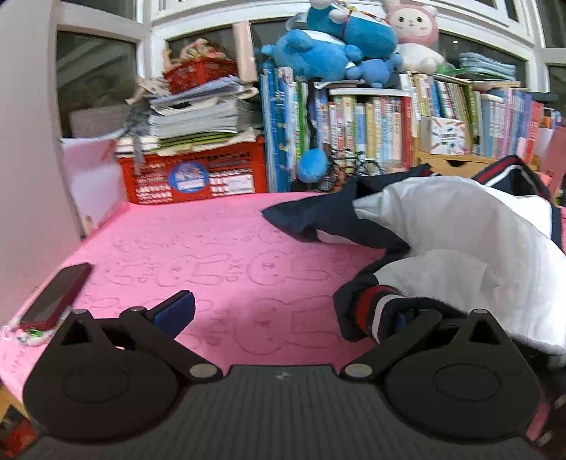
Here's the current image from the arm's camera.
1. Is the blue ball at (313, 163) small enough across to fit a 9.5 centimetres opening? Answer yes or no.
yes
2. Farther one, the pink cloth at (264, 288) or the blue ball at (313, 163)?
The blue ball is farther.
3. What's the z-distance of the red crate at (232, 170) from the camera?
The red crate at (232, 170) sits about 56.4 centimetres away.
